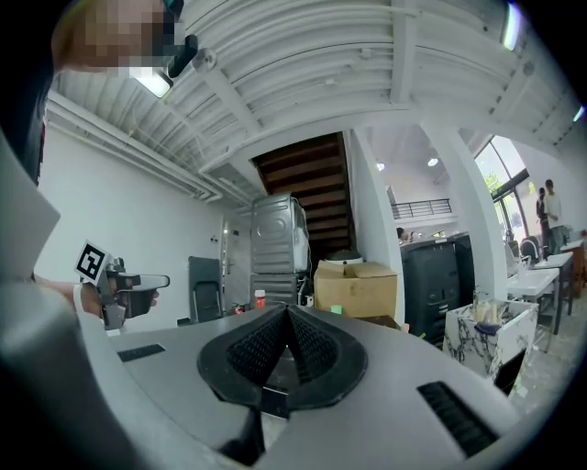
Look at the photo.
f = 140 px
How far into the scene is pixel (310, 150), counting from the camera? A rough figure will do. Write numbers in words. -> six feet
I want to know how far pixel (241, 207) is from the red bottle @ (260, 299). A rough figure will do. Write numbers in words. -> nine feet
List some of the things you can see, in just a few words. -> Cardboard box, staircase, folded chair, people, windows, marble-patterned container
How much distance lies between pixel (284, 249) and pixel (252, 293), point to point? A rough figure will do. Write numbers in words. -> two feet
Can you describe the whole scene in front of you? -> I'm looking across a pale surface in a large white room with a high, beamed ceiling. A cardboard box sits ahead near the underside of a staircase, and someone on the left is holding a device with a square black-and-white marker. On the right, the room opens towards tall windows, where people are standing.
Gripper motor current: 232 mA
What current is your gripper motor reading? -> My gripper motor current reads 232 mA.
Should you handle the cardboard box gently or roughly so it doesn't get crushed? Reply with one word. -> Gently
